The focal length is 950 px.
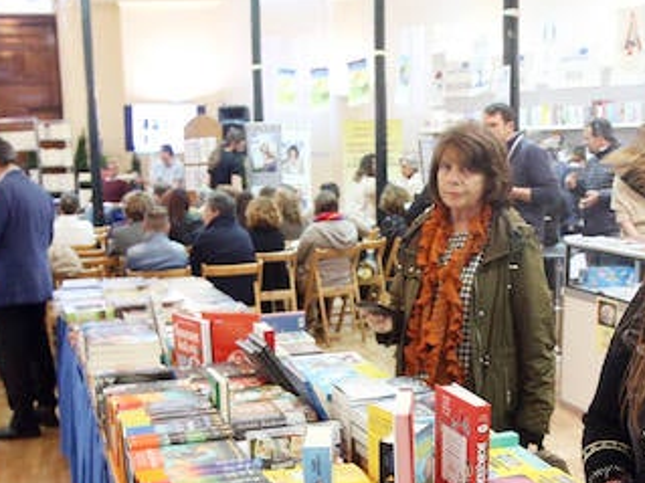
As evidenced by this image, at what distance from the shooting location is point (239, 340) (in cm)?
365

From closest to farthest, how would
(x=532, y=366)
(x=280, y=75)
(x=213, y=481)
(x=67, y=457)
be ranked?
(x=213, y=481)
(x=532, y=366)
(x=67, y=457)
(x=280, y=75)

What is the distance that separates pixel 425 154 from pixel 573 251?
3.92m

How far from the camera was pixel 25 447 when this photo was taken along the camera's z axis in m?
6.48

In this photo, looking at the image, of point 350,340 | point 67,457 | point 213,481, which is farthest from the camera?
point 350,340

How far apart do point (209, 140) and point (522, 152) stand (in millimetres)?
9117

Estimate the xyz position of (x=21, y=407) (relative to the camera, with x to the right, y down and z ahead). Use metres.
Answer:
(-2.09, 1.17, 6.63)

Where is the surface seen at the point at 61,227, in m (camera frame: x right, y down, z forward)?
(-2.69, -0.11, 10.10)

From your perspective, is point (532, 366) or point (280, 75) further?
point (280, 75)

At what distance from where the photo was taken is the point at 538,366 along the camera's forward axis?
306 cm

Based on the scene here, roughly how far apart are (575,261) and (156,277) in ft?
9.61

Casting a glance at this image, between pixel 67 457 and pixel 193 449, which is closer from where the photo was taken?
pixel 193 449

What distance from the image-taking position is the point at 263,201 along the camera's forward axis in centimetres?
836

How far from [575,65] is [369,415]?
12.4m

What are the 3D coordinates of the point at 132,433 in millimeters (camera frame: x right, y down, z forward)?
(-561, 574, 2798)

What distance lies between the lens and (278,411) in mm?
2852

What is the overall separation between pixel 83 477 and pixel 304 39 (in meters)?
14.8

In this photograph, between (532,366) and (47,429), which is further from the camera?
(47,429)

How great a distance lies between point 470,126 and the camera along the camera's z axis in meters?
3.23

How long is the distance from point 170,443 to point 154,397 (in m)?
0.52

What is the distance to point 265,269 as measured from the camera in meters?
8.48

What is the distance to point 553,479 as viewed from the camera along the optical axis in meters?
2.20

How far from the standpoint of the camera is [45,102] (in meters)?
19.2
